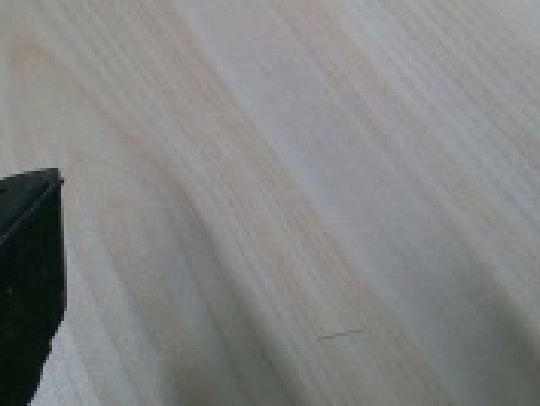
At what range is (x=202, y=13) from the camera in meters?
0.16

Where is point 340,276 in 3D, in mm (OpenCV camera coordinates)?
(13, 14, 127)

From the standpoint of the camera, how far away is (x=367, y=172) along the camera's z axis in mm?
135

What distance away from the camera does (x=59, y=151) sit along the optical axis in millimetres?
147

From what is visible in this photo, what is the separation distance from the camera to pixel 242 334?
126mm

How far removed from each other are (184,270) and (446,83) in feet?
0.22

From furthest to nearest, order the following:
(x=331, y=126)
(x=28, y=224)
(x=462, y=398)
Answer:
(x=331, y=126) > (x=462, y=398) > (x=28, y=224)

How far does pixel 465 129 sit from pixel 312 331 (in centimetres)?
5.1

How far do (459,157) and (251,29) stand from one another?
0.06 meters

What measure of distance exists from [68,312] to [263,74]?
65 millimetres

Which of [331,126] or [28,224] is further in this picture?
[331,126]

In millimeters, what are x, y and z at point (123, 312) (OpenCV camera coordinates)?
(-29, 21, 130)

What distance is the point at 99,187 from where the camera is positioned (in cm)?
14.2

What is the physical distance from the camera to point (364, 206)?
132 millimetres

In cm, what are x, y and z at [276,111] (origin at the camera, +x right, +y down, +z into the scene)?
(0.1, -2.0, 14.3)

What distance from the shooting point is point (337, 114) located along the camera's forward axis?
0.14 m

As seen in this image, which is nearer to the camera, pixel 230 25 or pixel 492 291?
pixel 492 291

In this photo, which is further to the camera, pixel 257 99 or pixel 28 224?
pixel 257 99

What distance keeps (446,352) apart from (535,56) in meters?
0.07

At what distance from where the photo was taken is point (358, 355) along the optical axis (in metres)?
0.12

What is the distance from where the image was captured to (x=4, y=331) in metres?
0.07

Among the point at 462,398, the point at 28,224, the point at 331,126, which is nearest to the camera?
the point at 28,224
